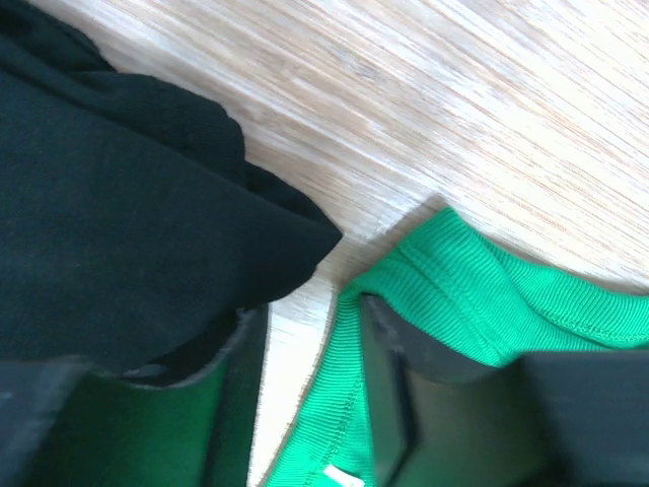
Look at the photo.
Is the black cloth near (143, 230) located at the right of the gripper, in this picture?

Nope.

